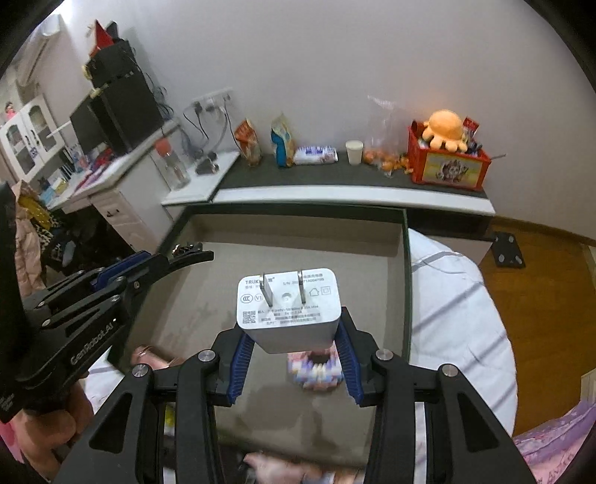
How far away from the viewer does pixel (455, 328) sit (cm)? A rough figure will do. about 18 cm
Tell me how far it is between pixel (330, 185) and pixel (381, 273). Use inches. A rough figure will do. about 27 in
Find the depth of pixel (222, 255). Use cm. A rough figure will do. about 30 cm
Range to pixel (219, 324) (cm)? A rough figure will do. about 24 cm
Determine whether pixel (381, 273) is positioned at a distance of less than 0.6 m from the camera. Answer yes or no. yes
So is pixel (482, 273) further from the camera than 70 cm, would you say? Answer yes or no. yes
